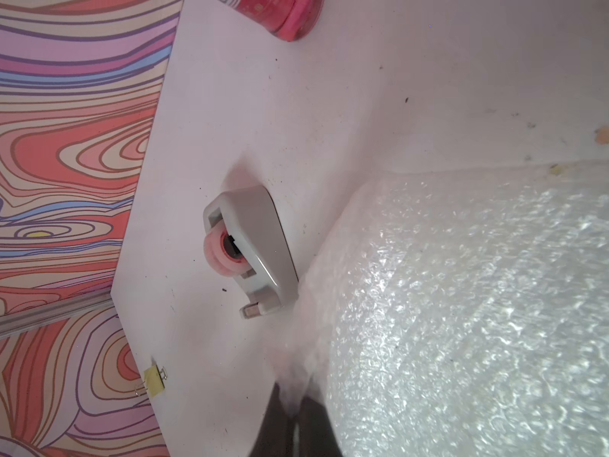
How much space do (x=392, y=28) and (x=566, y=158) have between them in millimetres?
128

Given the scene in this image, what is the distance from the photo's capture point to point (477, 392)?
0.523 feet

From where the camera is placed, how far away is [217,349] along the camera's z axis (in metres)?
0.375

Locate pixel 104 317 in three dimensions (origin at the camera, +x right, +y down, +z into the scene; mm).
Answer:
(-537, 223, 678)

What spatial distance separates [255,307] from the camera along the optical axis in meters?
0.253

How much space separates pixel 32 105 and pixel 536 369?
0.557m

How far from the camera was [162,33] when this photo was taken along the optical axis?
0.339 meters

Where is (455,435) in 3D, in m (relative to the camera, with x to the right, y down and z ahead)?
(0.099, 0.127, 0.170)

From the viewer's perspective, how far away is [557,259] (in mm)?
133

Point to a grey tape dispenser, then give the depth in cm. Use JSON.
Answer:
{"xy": [251, 250], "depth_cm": 23.0}

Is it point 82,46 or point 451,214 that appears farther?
point 82,46

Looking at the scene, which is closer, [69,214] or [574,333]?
[574,333]

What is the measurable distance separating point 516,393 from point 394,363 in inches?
2.79

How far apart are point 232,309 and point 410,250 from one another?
0.809 ft

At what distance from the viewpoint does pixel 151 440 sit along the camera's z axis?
23.52 inches

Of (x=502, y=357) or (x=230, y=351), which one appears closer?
(x=502, y=357)

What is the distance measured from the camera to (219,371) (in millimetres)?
376

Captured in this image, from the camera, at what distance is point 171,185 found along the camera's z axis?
1.315 ft
